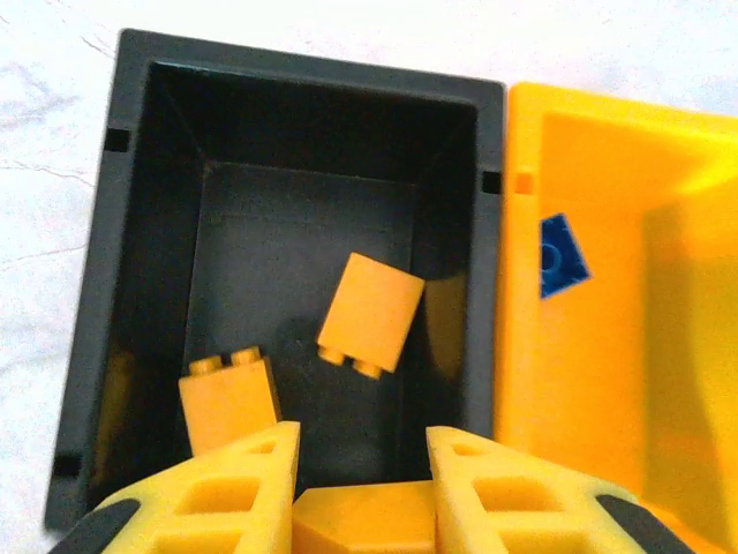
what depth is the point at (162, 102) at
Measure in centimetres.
14.4 cm from the camera.

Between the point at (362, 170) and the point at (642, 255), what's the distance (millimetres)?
Estimated: 148 mm.

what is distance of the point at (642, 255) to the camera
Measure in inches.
8.9 in, roughly.

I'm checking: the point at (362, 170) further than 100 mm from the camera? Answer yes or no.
Yes.

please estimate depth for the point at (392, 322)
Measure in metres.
Depth: 0.177 m.

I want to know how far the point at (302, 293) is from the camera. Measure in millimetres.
I'd say 206 mm.

